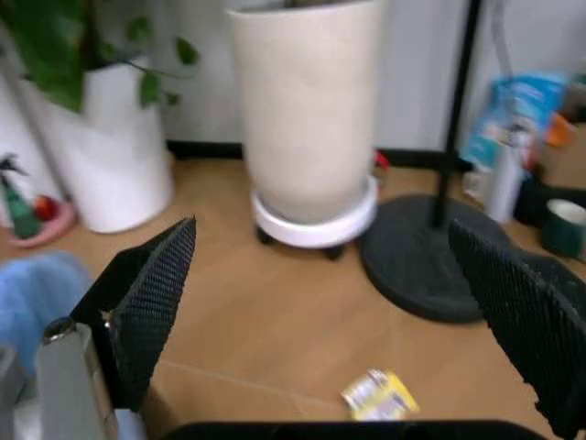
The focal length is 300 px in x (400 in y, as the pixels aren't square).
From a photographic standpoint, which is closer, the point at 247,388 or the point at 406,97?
the point at 247,388

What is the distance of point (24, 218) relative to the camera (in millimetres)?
1053

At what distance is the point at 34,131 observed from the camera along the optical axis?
110.1cm

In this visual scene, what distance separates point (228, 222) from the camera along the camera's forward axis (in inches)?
42.09

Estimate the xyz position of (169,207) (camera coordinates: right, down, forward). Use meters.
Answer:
(-0.489, -0.043, 1.176)

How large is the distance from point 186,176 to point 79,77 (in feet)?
1.974

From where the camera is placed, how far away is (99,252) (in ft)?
3.345

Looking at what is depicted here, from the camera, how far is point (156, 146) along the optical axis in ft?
3.572

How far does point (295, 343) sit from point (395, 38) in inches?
34.36

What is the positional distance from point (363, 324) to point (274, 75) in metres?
0.492

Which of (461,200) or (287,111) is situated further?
(461,200)

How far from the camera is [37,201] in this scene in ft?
3.639

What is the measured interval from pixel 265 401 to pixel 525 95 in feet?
3.390

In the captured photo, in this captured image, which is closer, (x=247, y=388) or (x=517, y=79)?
(x=247, y=388)

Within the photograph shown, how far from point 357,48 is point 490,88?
0.680 metres

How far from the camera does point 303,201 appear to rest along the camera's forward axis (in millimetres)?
787

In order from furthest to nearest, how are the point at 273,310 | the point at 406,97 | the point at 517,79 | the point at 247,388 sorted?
the point at 406,97 → the point at 517,79 → the point at 273,310 → the point at 247,388

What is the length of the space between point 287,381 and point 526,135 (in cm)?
82.6

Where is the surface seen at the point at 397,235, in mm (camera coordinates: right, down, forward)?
(305, 28, 848)

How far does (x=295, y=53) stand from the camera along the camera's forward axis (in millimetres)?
633

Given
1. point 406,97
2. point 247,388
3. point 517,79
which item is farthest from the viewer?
point 406,97

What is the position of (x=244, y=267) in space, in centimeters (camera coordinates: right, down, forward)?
(-14.4, 10.4, 90.6)

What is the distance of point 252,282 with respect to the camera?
0.855 m
